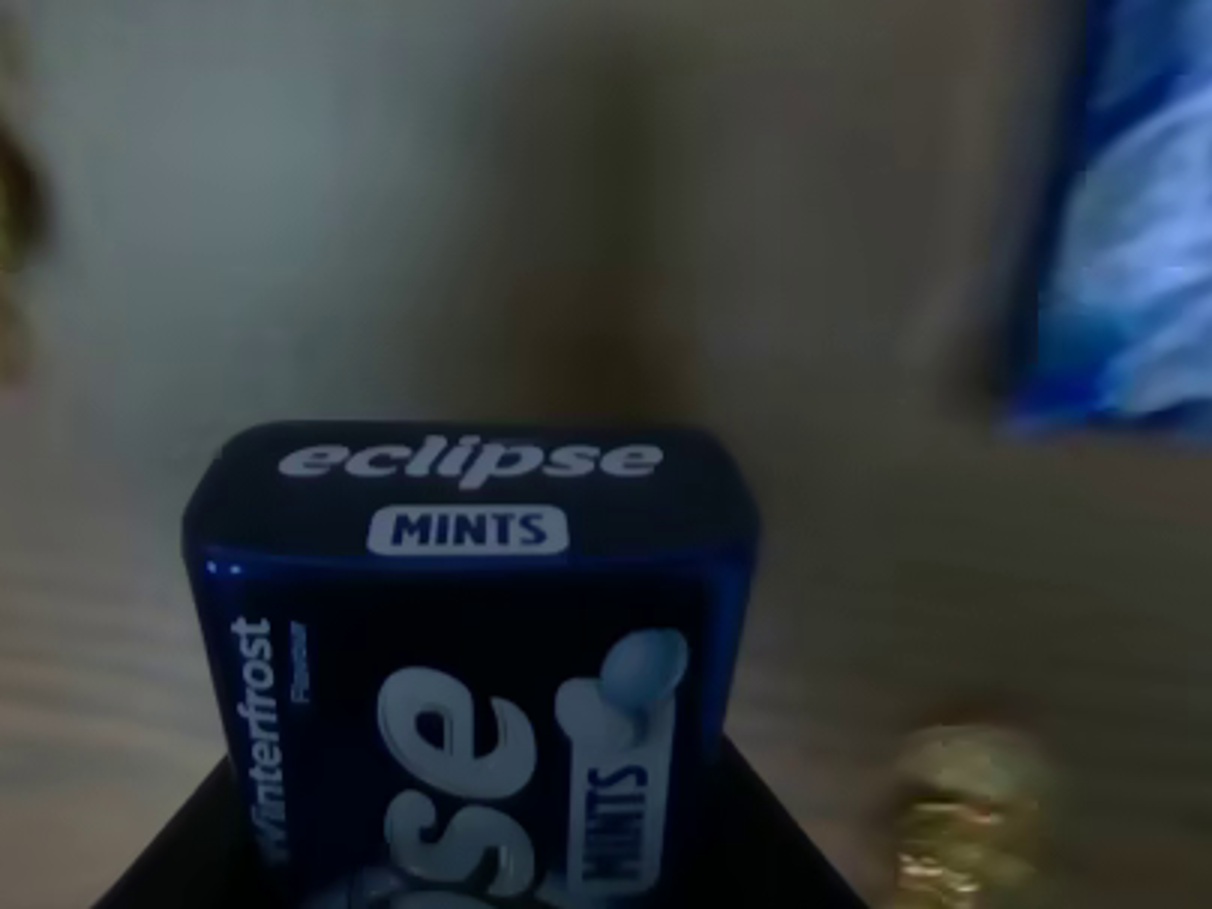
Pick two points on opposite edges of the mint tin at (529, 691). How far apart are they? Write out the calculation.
Real span ≈ 3.4 cm
Edge pixels: (214, 691), (727, 691)
Span in the image = 727 - 214 = 513 px
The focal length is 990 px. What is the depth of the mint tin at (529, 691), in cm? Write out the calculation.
Distance = focal length · real span / span in the image = 990 · 3.4 / 513 = 6.6 cm
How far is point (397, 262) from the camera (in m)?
0.169
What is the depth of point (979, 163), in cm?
16.5
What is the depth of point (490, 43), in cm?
16.1
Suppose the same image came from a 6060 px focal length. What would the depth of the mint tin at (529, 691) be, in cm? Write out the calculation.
Distance = focal length · real span / span in the image = 6060 · 3.4 / 513 = 40.2 cm
